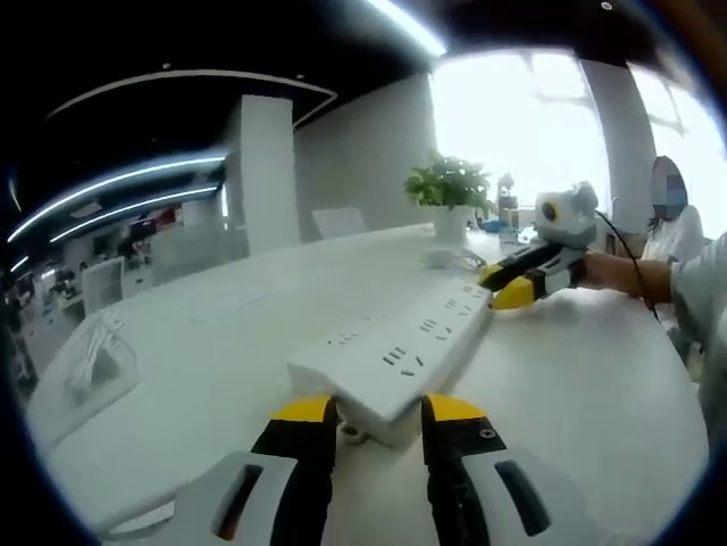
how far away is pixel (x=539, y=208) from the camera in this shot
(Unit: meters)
Depth: 0.233 m.
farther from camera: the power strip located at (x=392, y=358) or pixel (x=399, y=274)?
That would be pixel (x=399, y=274).
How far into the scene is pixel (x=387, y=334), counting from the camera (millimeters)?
Roughly 159 mm from the viewpoint.
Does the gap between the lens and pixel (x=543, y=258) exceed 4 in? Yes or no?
Yes.
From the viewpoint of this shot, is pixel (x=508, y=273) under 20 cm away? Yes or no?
No.
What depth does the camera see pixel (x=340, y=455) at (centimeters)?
Its depth is about 10.2 cm.
